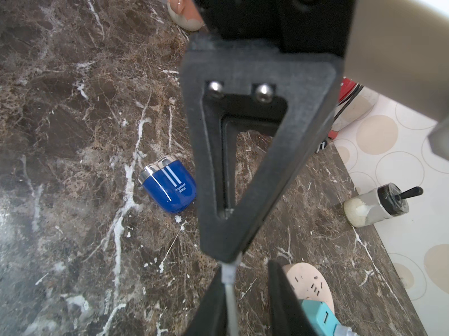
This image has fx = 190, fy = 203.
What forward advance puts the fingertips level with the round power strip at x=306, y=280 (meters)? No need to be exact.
0.12 meters forward.

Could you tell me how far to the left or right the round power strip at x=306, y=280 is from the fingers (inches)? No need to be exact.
I'd say 3 inches right.

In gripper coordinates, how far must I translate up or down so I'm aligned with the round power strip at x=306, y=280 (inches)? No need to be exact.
It's 7 inches down in the gripper's frame.

